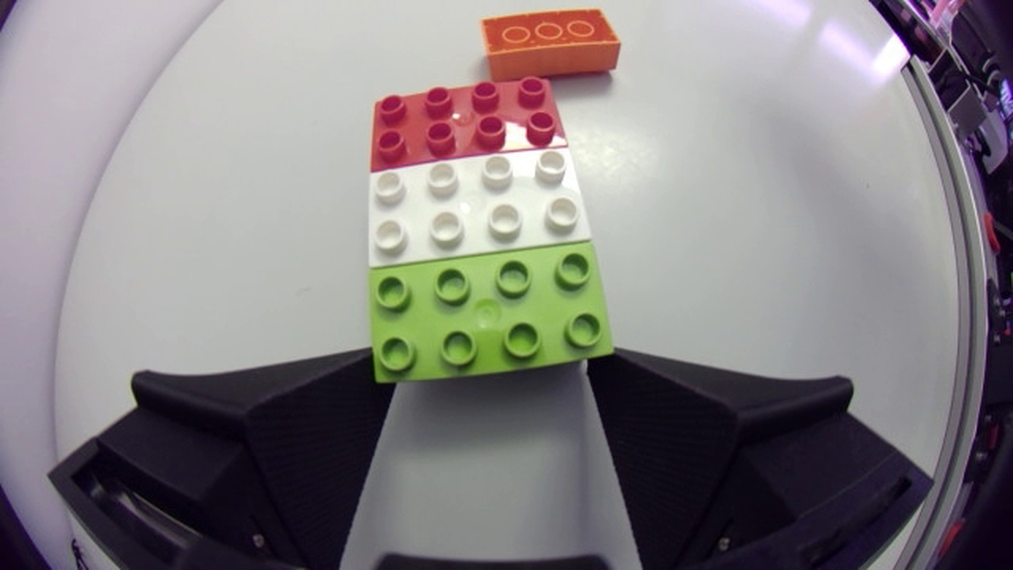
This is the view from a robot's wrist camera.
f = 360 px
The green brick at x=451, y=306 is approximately 0.032 meters in width.
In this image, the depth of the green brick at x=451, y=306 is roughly 0.098 meters.
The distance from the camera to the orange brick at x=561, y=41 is 0.148 meters.
